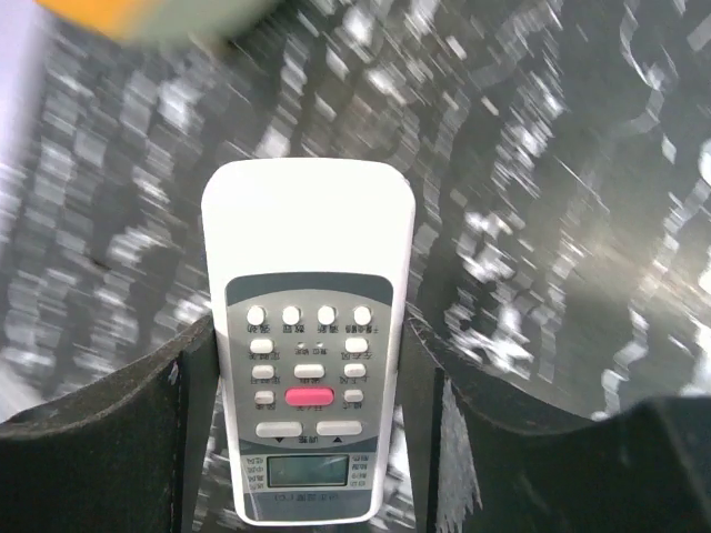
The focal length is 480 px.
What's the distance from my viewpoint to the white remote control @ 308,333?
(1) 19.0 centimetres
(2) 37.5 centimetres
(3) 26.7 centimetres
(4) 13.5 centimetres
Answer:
(4)
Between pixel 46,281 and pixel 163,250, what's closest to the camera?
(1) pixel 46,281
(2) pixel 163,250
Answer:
(2)
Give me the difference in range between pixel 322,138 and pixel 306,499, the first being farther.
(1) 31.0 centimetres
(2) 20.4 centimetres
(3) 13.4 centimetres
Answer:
(2)
